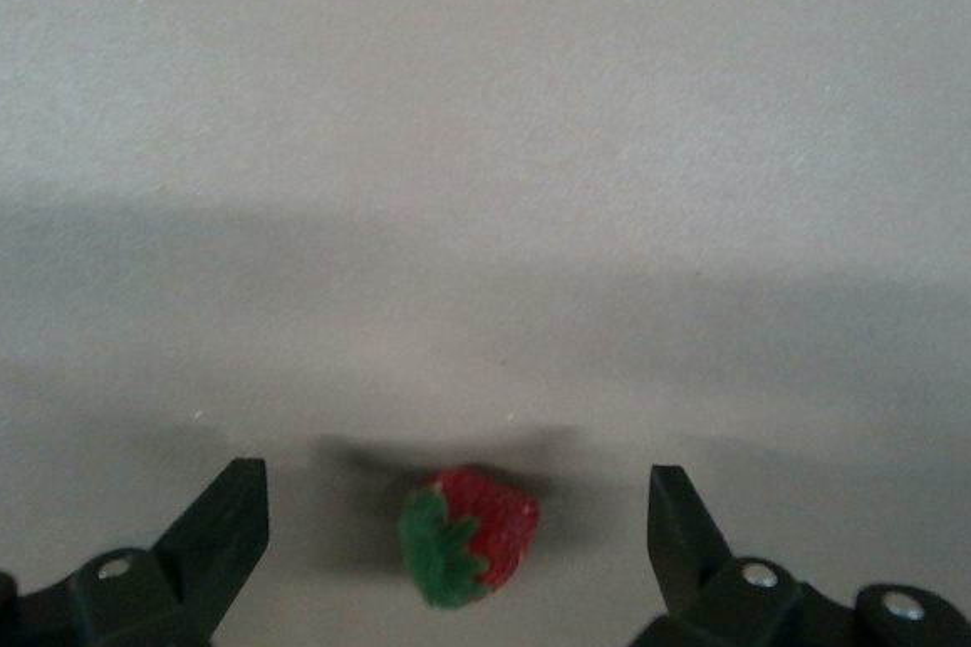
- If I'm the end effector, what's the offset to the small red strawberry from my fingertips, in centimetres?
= right by 0.3, down by 0.2, back by 1.1
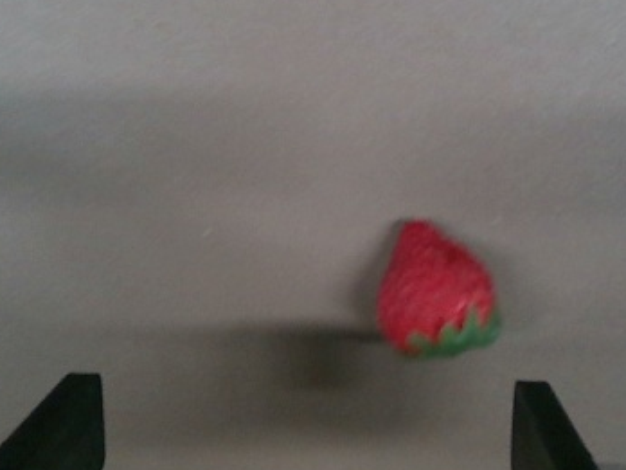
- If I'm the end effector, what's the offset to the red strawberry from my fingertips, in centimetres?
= right by 3.2, up by 2.6, forward by 1.5
